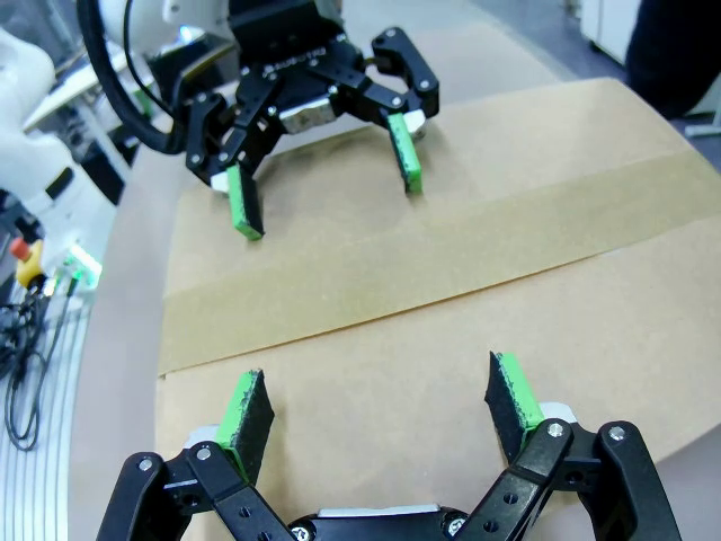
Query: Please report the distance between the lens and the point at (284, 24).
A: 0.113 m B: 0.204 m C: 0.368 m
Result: B: 0.204 m
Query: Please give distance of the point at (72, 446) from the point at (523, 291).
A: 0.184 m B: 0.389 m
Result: B: 0.389 m
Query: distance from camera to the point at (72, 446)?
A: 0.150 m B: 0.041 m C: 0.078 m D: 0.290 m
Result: D: 0.290 m
